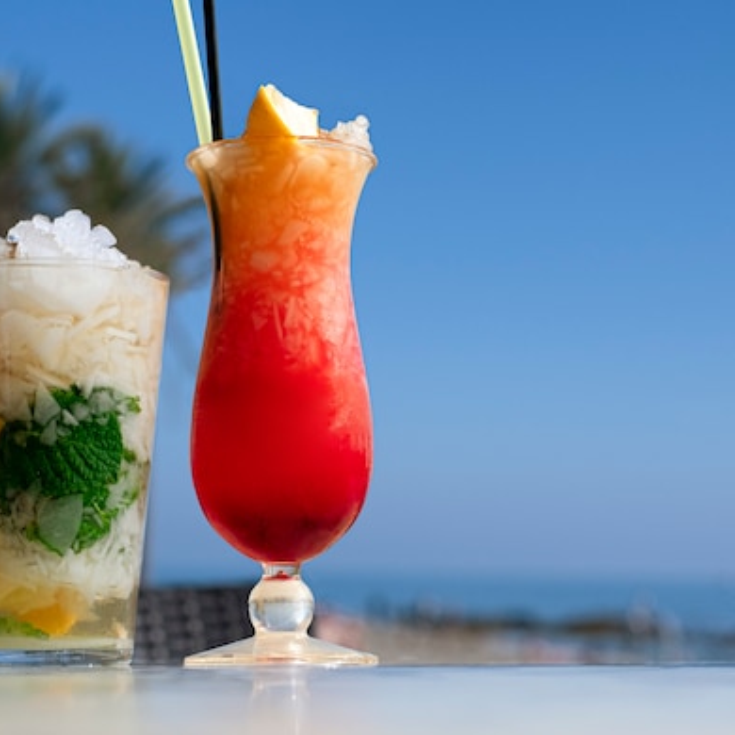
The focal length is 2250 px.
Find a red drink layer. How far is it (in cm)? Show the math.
Location: (281, 349)
Endpoints: (281, 138), (281, 560)
Size in pixels = 560 − 138 = 422 px
Real size ≈ 16.7 cm
Distance = focal length × real size ÷ size in pixels = 2250 × 16.7 ÷ 422 = 89.0 cm
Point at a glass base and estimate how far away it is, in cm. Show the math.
Location: (279, 653)
Endpoints: (183, 662), (377, 658)
Size in pixels = √((377 − 183)² + (662 − 658)²) = 194 px
Real size ≈ 7.0 cm
Distance = focal length × real size ÷ size in pixels = 2250 × 7.0 ÷ 194 = 81.2 cm
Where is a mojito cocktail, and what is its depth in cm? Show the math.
Location: (51, 441)
Endpoints: (51, 660), (59, 219)
Size in pixels = √((59 − 51)² + (660 − 219)²) = 441 px
Real size ≈ 16.1 cm
Distance = focal length × real size ÷ size in pixels = 2250 × 16.1 ÷ 441 = 82.1 cm
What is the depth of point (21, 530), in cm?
81.2
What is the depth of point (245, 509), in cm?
87.2
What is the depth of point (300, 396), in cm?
88.5
